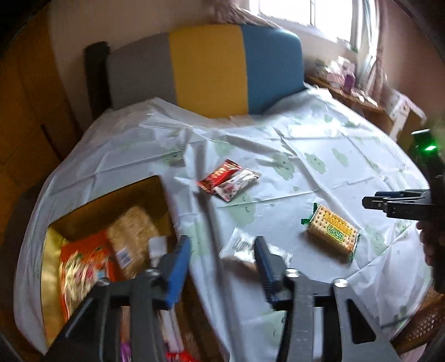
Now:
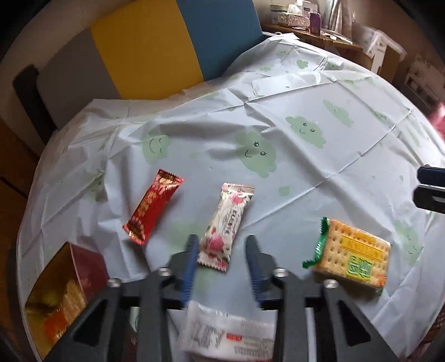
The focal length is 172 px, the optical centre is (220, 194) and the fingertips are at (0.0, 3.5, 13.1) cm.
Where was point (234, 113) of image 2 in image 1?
[274, 142]
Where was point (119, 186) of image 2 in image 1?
[194, 161]
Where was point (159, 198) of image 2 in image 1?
[228, 172]
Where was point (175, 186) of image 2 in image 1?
[237, 169]
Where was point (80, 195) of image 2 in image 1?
[152, 159]
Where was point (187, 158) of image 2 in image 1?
[243, 159]
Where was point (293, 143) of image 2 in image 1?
[305, 167]
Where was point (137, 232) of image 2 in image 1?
[208, 186]
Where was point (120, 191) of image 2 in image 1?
[194, 164]
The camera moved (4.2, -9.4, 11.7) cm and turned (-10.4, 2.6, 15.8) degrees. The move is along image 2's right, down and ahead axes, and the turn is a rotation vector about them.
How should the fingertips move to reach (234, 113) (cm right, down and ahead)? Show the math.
Match in image 1: (274, 142)
Lens distortion: small
Without the rotation = (274, 142) rotated by (10.4, -2.6, -15.8) degrees = (248, 94)
Disparity in y = 94 - 113 = -19 px
Pixels from centre = 94 - 194 = -100 px
Depth = (focal length * move down - pixels from centre * move ahead) / disparity = (172 * (-9.4) - (-100) * 11.7) / (-19) = (-1616.8 - (-1170)) / (-19) = -446.8 / (-19) = 23.5 cm
Right of the camera: about 2.1 cm
Down from the camera: about -12.1 cm
From the fingertips = (right, down, depth) - fingertips = (2.1, -12.1, 23.5) - (0.0, 3.5, 13.1) = (2.1, -15.6, 10.4) cm
Between the fingers? no
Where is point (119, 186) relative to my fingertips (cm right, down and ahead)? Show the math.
Match in image 1: (194, 161)
Lens distortion: too large to triangulate
Depth by eye: about 19.2 cm
Right of the camera: about -13.0 cm
Down from the camera: about -1.1 cm
From the fingertips = (right, down, depth) - fingertips = (-13.0, -1.1, 19.2) - (0.0, 3.5, 13.1) = (-13.0, -4.6, 6.1) cm
Between the fingers? no
